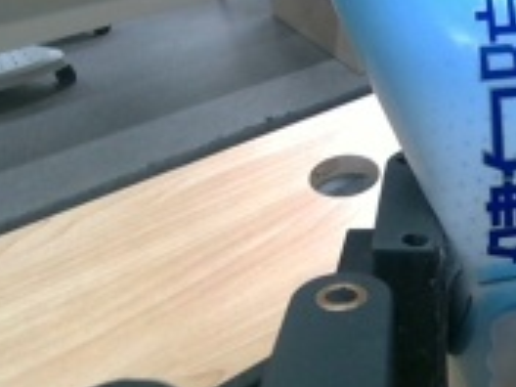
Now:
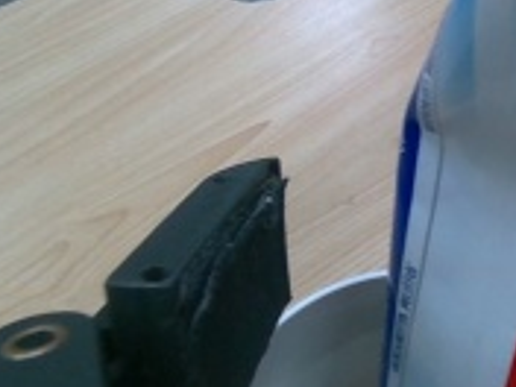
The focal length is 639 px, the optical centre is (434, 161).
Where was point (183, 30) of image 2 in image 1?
[278, 217]
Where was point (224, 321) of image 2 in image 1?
on the gripper
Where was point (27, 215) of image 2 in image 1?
[140, 368]
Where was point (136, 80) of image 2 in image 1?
[237, 257]
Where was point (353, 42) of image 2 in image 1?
hidden
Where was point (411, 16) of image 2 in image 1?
hidden
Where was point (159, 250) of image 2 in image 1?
on the gripper
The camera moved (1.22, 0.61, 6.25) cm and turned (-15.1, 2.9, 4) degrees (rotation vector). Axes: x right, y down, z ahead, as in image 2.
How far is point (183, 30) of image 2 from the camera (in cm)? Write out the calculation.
Match in image 1: (278, 217)
Lens distortion: small
With the camera's turn undone = (278, 217) rotated by (15.1, -2.9, -4) degrees = (240, 59)
Disparity in x = 240 - 183 = 57 px
Pixels from centre = 240 - 434 = -194 px
Depth = (focal length * move right - pixels from centre * move ahead) / disparity = (639 * 1.22 - (-194) * 6.25) / 57 = (779.58 - (-1212.5)) / 57 = 1992.08 / 57 = 34.9 cm
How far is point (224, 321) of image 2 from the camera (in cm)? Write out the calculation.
Match in image 1: it moves with the camera, so can't triangulate
Estimated depth ≈ 7.6 cm
